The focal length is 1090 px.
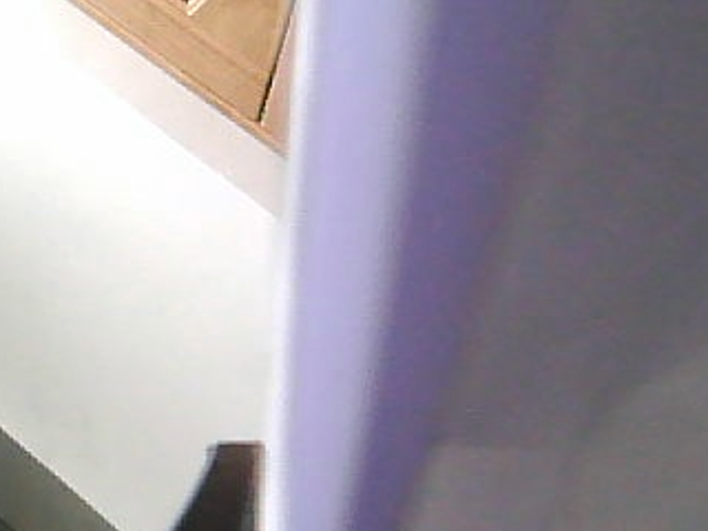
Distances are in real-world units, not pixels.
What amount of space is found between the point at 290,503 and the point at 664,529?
25.3 centimetres

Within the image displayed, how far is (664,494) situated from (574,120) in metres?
0.121

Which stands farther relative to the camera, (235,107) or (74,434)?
(74,434)

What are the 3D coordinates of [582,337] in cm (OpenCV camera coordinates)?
(6.1, 1.9, 30.1)

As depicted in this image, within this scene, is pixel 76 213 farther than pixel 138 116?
Yes

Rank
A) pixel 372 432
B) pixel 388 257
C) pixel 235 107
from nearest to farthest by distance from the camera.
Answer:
pixel 388 257
pixel 372 432
pixel 235 107

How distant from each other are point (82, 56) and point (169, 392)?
464 mm

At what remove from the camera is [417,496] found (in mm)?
320

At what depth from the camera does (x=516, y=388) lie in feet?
0.998

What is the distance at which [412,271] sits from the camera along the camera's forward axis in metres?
0.209

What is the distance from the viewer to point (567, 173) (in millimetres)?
273

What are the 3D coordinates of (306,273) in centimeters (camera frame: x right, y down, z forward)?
(-0.7, 0.1, 15.7)

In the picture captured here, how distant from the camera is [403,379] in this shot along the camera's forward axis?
0.252 m

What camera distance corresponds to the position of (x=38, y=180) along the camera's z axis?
1.221m

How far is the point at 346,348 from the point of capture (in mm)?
183

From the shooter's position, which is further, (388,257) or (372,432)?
(372,432)

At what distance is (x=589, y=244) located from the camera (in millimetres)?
288

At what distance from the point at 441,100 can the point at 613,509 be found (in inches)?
6.59

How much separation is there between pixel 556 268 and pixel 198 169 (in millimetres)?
783

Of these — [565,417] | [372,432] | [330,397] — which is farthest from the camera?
[565,417]

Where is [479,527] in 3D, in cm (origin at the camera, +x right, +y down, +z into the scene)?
(3.8, 8.0, 34.1)

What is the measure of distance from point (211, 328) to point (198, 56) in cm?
34.4

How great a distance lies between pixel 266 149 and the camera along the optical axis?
981 mm
